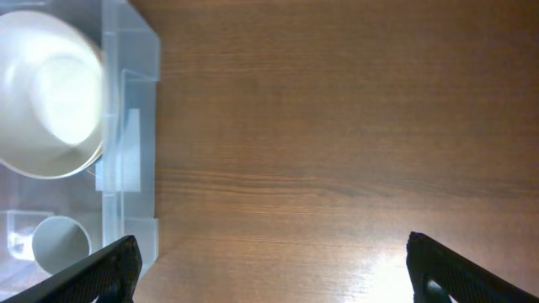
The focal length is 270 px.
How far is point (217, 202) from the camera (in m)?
0.403
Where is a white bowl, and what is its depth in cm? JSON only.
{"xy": [51, 68], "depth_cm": 37.9}
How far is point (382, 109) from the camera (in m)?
0.383
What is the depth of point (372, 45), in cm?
38.1
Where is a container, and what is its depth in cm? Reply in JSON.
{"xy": [111, 190], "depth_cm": 27.7}
